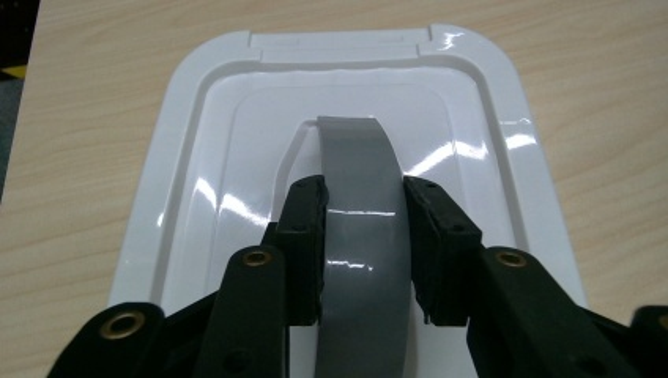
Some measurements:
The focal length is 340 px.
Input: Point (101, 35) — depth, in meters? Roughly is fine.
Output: Approximately 0.20 meters.
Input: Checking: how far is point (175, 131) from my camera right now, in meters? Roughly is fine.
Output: 0.16 meters.
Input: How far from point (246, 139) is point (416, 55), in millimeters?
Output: Roughly 93 millimeters in a straight line.
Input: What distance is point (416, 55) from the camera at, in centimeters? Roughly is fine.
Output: The depth is 17 centimeters.
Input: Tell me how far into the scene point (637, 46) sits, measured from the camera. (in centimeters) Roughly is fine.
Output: About 18 centimeters from the camera.
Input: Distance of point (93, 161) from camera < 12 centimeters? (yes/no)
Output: no
